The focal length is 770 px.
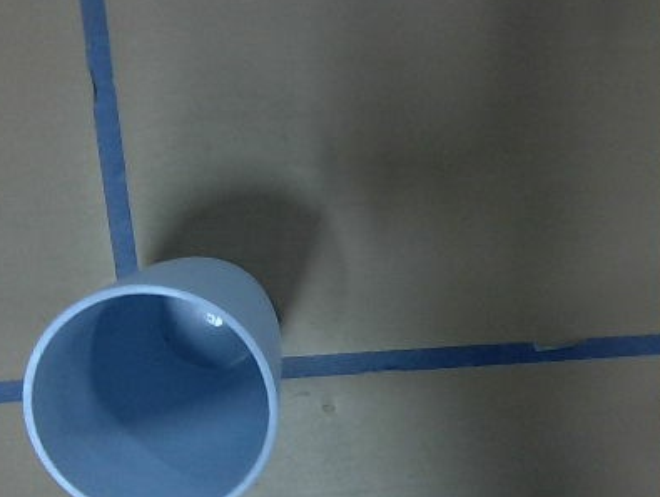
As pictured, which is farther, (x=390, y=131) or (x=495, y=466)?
(x=495, y=466)

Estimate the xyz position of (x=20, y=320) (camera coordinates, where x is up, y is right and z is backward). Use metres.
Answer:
(-0.032, -0.137, -0.349)

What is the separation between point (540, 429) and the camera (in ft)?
1.152

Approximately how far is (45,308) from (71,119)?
3.32 inches

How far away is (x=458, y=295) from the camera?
0.341 meters

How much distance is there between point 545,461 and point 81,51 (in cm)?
27.3

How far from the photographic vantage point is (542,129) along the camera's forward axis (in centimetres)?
32.7

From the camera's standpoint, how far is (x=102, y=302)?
26.5cm

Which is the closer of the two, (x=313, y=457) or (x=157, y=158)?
(x=157, y=158)

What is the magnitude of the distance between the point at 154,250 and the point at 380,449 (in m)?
0.136

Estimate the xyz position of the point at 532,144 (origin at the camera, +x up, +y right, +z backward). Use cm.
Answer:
(4.4, 8.6, -32.9)

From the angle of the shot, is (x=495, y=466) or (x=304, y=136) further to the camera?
(x=495, y=466)

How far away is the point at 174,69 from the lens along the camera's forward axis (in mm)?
327

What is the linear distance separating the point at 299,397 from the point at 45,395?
0.415 feet

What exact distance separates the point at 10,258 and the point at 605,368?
0.881 ft

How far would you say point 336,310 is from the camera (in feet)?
1.129

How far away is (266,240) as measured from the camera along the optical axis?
1.113ft

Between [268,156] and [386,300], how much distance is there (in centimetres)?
8.1

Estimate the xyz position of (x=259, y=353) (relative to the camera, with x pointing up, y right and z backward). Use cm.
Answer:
(-3.3, -2.2, -24.3)

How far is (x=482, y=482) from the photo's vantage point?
357 mm

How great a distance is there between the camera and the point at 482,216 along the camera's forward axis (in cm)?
33.5
